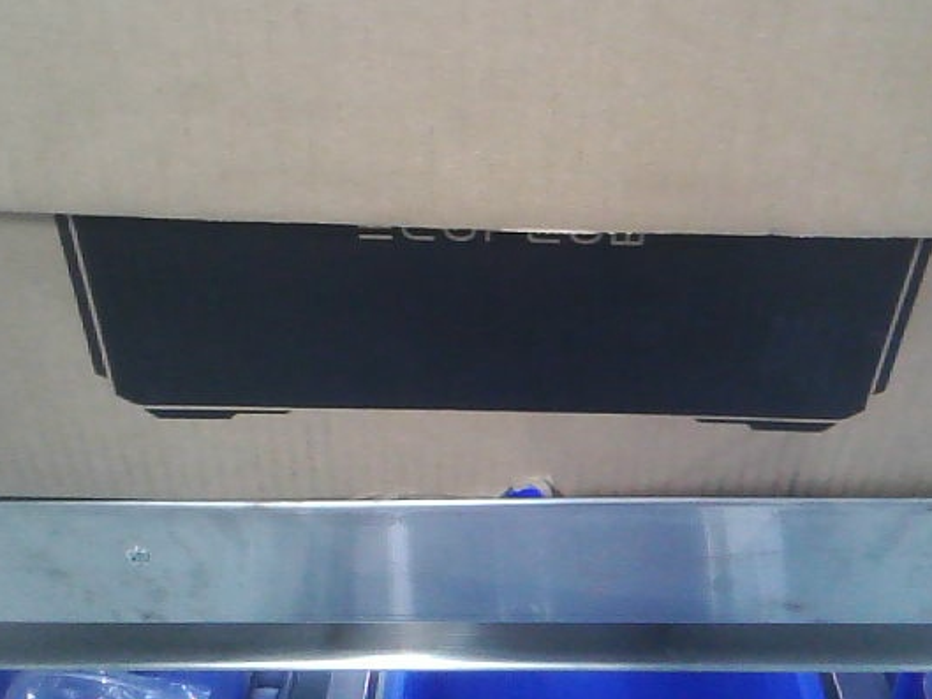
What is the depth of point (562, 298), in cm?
26.4
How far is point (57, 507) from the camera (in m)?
0.31
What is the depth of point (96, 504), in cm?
30.5
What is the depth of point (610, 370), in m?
0.28
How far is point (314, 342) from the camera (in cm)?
27.1
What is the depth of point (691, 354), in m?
0.28
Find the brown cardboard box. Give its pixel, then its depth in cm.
(229, 226), 25.0 cm
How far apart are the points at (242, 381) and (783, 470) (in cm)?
18.5
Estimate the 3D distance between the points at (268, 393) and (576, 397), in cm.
10.0
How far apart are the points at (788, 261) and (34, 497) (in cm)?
26.8
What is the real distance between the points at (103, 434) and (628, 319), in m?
0.18
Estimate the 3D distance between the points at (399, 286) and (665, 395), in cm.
9.4
